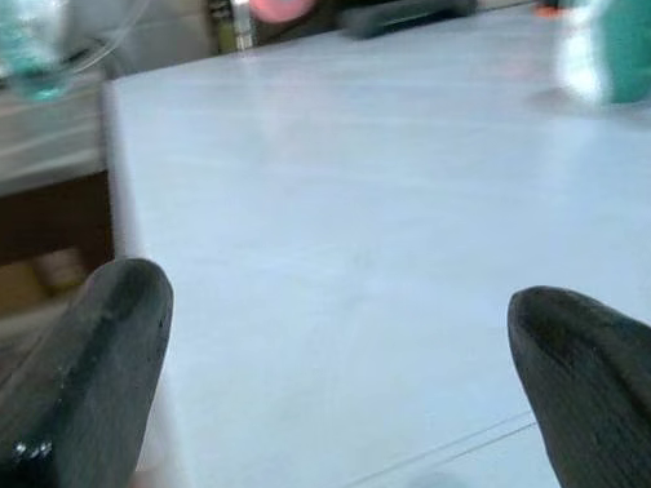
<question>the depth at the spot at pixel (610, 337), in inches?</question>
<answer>Close to 3.0 inches.</answer>
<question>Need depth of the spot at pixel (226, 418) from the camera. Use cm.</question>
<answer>17.9 centimeters, roughly.</answer>
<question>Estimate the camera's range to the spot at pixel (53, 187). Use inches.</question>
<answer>I'd say 18.1 inches.</answer>
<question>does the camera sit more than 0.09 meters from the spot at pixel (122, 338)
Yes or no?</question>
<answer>no</answer>
